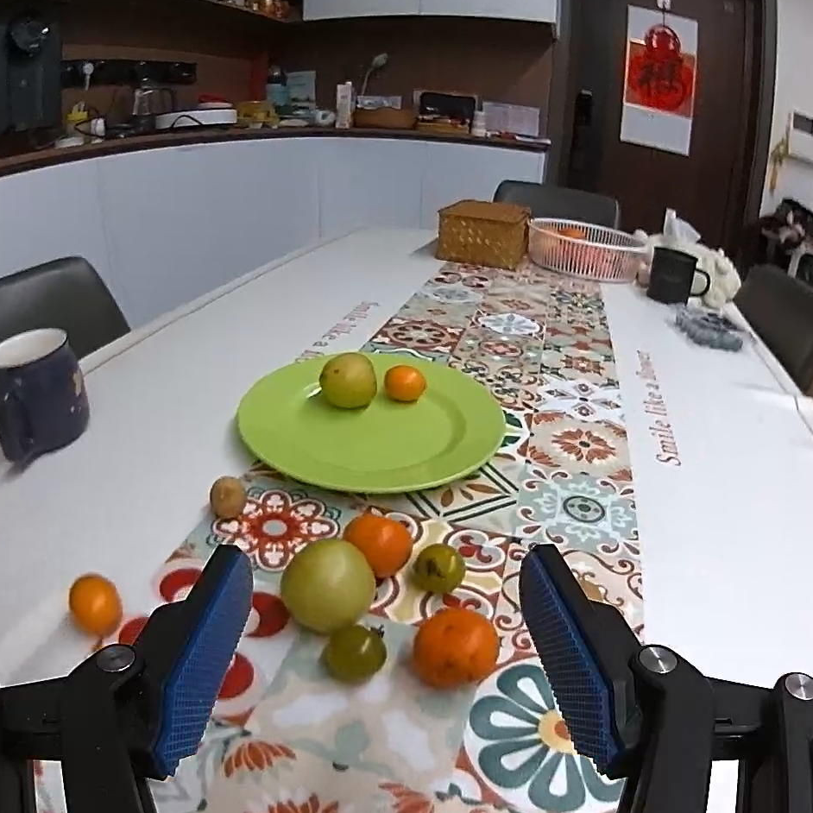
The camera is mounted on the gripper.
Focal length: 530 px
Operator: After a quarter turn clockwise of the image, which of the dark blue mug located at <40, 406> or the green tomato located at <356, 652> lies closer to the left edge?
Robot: the green tomato
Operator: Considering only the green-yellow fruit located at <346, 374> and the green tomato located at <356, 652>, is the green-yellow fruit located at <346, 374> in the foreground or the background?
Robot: the background
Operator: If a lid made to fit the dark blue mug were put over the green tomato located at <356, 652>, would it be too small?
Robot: no
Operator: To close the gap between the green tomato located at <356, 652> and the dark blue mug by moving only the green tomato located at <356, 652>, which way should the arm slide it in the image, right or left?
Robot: left
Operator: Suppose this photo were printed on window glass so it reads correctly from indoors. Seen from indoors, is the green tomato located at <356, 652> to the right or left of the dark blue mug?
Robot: right
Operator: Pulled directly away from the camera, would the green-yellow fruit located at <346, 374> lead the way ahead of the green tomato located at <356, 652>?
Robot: yes
